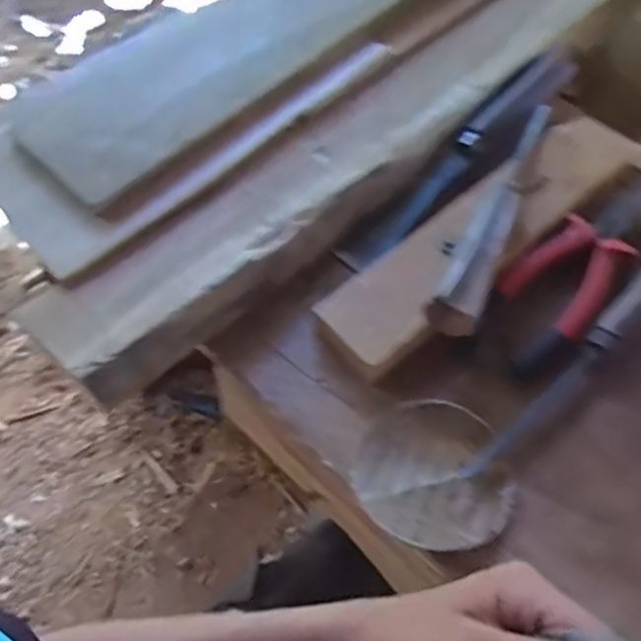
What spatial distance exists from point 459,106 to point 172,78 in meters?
0.22

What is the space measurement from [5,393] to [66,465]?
291mm

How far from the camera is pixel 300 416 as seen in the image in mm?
426

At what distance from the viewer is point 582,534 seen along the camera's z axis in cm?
38.5

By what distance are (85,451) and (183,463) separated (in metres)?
0.19

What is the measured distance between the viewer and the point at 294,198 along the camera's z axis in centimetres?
47.6

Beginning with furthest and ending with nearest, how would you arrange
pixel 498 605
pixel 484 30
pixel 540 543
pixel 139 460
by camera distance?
1. pixel 139 460
2. pixel 484 30
3. pixel 540 543
4. pixel 498 605

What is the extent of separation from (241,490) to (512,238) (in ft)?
2.69

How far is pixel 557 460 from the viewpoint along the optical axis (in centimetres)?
40.7

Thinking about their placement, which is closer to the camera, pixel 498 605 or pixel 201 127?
pixel 498 605

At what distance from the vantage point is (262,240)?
459 millimetres

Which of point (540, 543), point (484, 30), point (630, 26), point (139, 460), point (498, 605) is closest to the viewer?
point (498, 605)

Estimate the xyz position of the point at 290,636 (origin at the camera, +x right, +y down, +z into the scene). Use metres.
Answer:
(-0.014, 0.145, 0.308)

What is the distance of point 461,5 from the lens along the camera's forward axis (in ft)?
1.89

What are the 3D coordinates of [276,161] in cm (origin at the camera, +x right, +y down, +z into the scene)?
(-3.2, -11.6, 49.0)

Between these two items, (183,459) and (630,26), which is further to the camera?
(183,459)

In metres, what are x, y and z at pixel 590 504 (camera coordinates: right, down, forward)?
(0.158, 0.108, 0.394)

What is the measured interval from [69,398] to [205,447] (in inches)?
12.59

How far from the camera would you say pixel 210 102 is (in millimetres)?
500

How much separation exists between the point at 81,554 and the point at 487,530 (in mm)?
939

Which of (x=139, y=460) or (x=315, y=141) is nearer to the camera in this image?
(x=315, y=141)

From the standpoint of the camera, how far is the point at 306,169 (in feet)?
1.60

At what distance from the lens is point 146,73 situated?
0.51 meters
